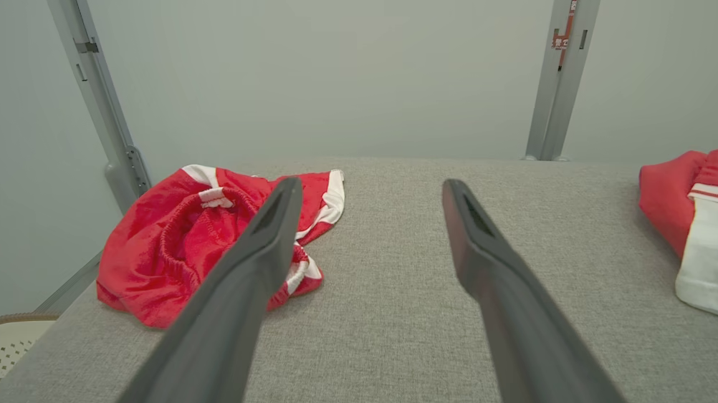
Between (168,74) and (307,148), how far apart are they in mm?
352

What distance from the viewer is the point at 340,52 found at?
68.5cm

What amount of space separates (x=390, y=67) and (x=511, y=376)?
27.29 inches

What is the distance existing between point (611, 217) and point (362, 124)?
0.521m

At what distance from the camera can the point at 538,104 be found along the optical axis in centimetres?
69.3

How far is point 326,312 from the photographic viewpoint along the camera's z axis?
258 millimetres

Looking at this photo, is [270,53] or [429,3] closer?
[429,3]

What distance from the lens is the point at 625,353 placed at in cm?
22.1

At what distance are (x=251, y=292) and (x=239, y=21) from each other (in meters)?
0.746

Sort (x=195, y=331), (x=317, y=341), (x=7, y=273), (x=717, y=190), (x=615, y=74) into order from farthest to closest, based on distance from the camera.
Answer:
(x=615, y=74), (x=7, y=273), (x=717, y=190), (x=317, y=341), (x=195, y=331)

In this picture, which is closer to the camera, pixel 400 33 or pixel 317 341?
pixel 317 341

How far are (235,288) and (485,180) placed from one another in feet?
1.241

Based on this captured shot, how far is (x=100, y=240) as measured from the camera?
753 millimetres

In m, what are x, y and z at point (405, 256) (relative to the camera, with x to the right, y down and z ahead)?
(0.039, 0.046, 0.300)

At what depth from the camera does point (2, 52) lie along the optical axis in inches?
20.18

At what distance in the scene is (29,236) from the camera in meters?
0.598

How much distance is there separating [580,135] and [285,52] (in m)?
0.636

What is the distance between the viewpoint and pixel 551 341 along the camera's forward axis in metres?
0.065

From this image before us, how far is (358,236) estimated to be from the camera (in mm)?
324

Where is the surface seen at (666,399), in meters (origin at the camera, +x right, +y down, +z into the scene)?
(0.173, 0.112, 0.197)

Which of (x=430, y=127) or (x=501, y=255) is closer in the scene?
(x=501, y=255)

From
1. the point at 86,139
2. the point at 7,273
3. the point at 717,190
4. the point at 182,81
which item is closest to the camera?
the point at 717,190

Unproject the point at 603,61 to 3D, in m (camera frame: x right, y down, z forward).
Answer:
(0.464, -0.264, 0.633)
